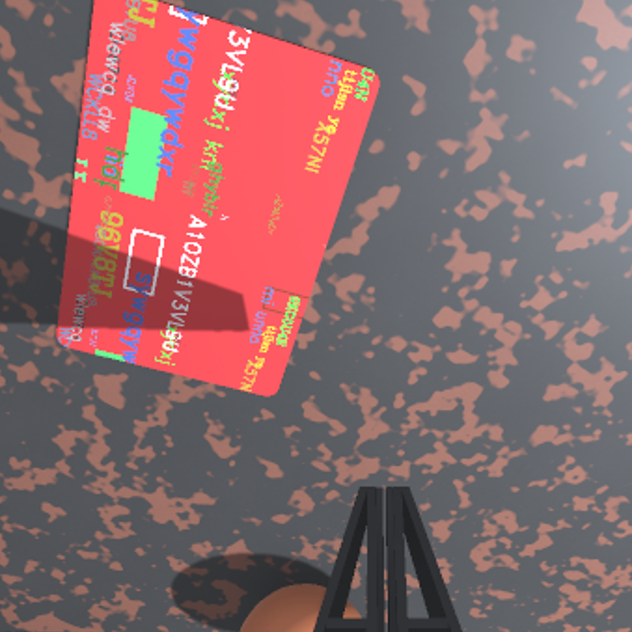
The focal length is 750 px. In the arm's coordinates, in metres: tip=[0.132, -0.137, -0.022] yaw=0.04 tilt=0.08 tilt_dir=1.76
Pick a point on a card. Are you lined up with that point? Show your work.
Card: at (204, 191)
Going straight down, the gripper lands at: (383, 344)
Error right in the image: about -0.037 m
Error up in the image: about 0.041 m
Image right, in the arm's axes = (cos(yaw), sin(yaw)) = (cos(0.04), sin(0.04)) = (0.999, 0.040)
Image up, in the arm's axes = (-sin(yaw), cos(yaw)) = (-0.040, 0.999)
Move = error right * image right + error up * image up = -0.037 * (0.999, 0.040) + 0.041 * (-0.040, 0.999) = (-0.039, 0.039) m
New position = tip + move = (0.132, -0.137) + (-0.039, 0.039) = (0.093, -0.098) m
Length of the move = sqrt((-0.039)^2 + 0.039^2) = 0.055 m
Lined up (within 0.02 m)? 0.055 >= 0.02, so no
